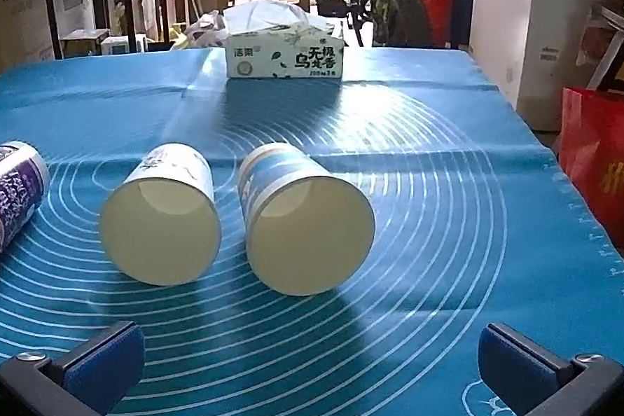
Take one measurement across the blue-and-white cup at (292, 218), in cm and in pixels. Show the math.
Physical span ~ 6.8 cm
Opposite edges: (244, 226), (372, 206)
Span in the image = sqrt((372 - 244)**2 + (226 - 206)**2) = 130 px
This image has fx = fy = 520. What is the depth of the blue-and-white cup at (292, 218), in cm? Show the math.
Distance = focal length * physical span / span in the image = 520 * 6.8 / 130 = 27.2 cm
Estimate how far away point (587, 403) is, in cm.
7.2
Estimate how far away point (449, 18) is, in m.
2.080
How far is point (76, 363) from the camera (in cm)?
9.7
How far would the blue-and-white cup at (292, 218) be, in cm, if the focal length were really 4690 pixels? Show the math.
Distance = focal length * physical span / span in the image = 4690 * 6.8 / 130 = 245.3 cm
